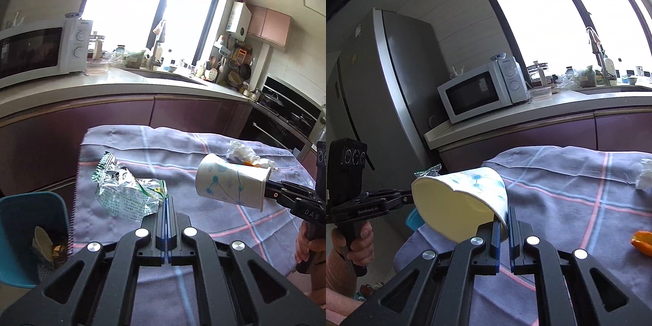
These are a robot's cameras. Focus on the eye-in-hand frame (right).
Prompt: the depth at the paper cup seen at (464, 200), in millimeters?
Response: 144 millimeters

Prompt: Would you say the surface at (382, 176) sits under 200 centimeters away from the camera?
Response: Yes

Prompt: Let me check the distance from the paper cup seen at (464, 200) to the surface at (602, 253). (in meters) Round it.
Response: 0.17 meters

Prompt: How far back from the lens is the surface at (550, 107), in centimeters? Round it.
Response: 51 centimeters

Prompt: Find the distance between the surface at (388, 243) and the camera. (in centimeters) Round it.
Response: 117 centimeters

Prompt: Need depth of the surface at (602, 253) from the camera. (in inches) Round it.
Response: 5 inches

